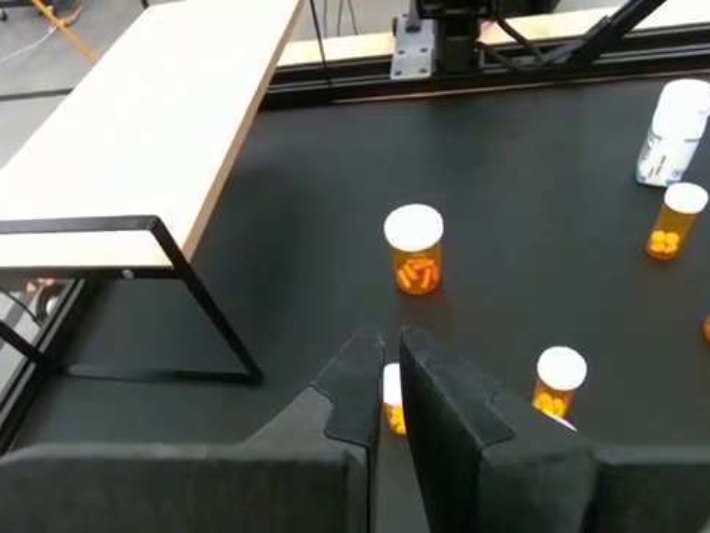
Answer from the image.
Operator: Which way is the white bottle seen at x=690, y=95 from the fingertips, left or right, and how far?
a. 273 mm left
b. 273 mm right
Robot: b
Operator: I need the distance from the fingertips to the white cap seen at x=414, y=227.
a. 577 mm
b. 1222 mm
c. 273 mm
d. 2587 mm
Robot: c
Operator: Tell me how much farther the gripper must advance to line up with the white bottle seen at x=690, y=95.
a. 199 mm
b. 514 mm
c. 320 mm
Robot: c
Operator: For the hand to aim right at the white bottle seen at x=690, y=95, up or down according to its camera?
a. down
b. up
Robot: b
